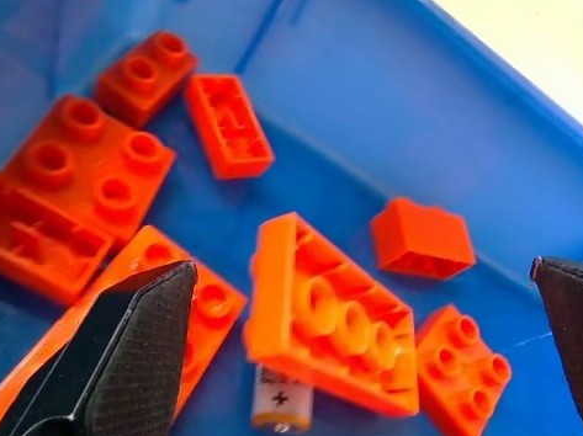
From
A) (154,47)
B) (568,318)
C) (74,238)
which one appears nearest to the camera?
(568,318)

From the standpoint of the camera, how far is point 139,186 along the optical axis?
0.431 ft

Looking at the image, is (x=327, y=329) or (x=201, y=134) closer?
(x=327, y=329)

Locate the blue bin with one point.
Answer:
(493, 134)

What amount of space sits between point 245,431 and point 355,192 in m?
0.10

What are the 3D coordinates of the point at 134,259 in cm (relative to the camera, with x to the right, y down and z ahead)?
(-3.9, 1.0, 12.0)

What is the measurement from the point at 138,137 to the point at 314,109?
7.0 centimetres

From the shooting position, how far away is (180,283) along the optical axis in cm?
9.9

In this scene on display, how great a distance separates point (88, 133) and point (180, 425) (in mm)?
79

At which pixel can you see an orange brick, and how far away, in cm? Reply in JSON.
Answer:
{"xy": [327, 320], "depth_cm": 11.8}

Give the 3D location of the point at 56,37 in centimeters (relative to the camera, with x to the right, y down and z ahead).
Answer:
(-6.3, -4.8, 13.0)

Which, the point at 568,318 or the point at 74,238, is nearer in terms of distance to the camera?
the point at 568,318

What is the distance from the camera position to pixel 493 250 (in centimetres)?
20.1

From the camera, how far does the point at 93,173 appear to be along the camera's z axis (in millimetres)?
127

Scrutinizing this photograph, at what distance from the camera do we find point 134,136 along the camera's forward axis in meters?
0.14

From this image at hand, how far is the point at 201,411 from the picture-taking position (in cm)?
12.1

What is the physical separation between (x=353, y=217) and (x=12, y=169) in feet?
0.37

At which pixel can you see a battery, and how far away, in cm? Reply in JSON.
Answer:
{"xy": [280, 404], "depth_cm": 12.0}

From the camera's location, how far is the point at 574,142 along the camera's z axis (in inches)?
6.44

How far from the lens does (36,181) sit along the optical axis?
0.12 meters
